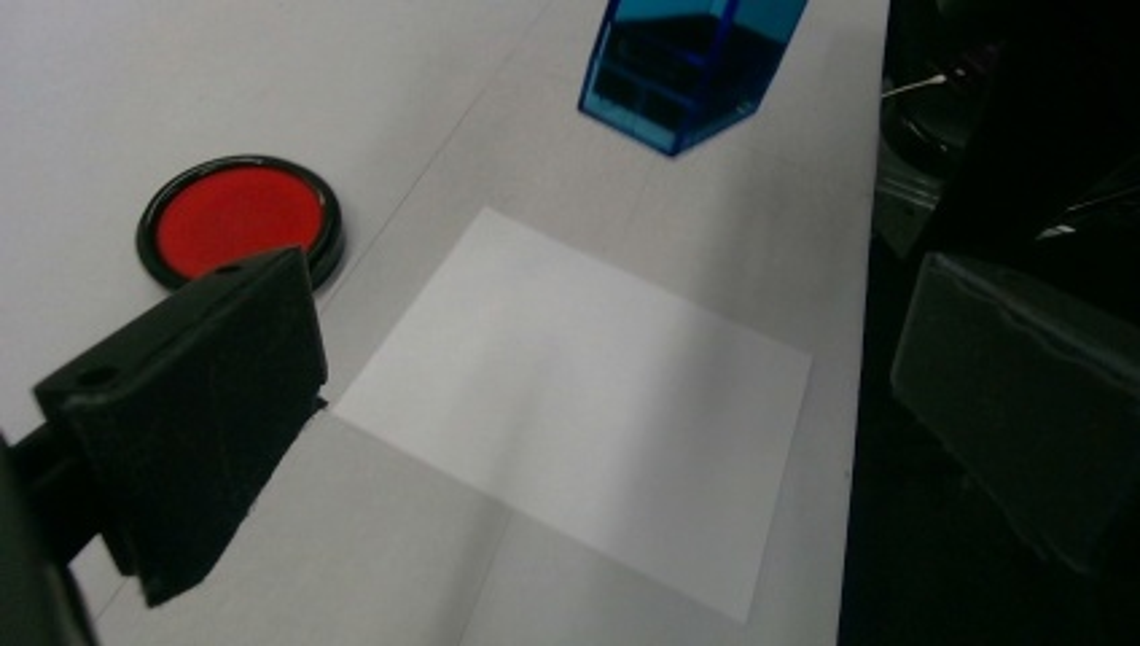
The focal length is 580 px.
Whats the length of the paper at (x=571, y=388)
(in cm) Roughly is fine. approximately 14 centimetres
